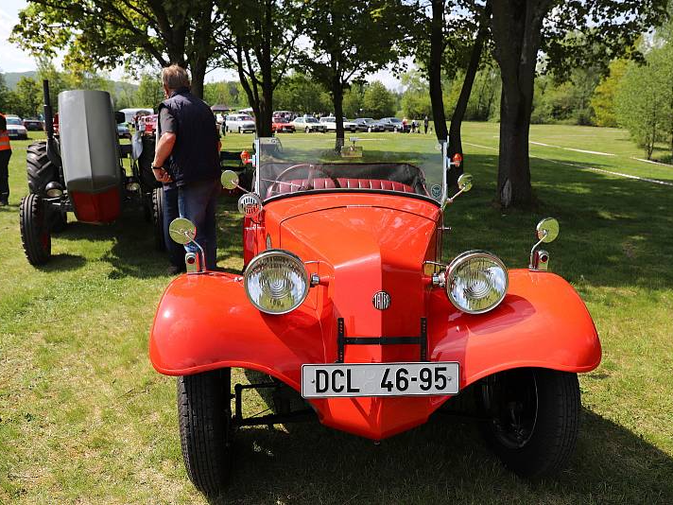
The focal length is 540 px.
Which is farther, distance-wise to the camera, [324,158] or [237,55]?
[237,55]

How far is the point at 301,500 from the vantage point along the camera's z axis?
8.73 ft

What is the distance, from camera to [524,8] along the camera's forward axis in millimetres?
9355

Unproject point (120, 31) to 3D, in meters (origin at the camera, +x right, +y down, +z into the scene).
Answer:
(-6.35, -6.49, 15.74)

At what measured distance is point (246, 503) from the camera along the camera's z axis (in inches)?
104

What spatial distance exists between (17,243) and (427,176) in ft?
20.6

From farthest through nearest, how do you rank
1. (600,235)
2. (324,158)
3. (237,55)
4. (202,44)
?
(237,55)
(202,44)
(600,235)
(324,158)

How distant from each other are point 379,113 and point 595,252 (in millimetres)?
62016

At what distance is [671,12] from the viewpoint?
2908 cm

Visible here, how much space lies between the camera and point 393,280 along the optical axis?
255 cm

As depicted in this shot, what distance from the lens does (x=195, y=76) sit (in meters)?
14.3

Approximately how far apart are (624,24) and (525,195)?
16.0ft

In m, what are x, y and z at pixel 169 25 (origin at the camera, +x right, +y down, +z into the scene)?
(-3.61, -4.92, 11.59)

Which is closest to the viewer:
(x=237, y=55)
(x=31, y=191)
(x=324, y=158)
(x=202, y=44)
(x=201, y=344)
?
(x=201, y=344)

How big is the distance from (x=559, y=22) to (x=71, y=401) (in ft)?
43.4

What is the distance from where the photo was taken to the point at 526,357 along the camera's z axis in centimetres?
246

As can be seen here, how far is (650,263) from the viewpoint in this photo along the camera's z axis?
7.16 m

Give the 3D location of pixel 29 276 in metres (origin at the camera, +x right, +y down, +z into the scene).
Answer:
(-3.50, 0.27, 6.11)

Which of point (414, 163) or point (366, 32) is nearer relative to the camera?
point (414, 163)

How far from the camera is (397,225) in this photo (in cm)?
308

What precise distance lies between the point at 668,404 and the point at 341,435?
7.38ft

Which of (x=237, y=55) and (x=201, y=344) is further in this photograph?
(x=237, y=55)

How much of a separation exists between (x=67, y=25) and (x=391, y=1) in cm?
864
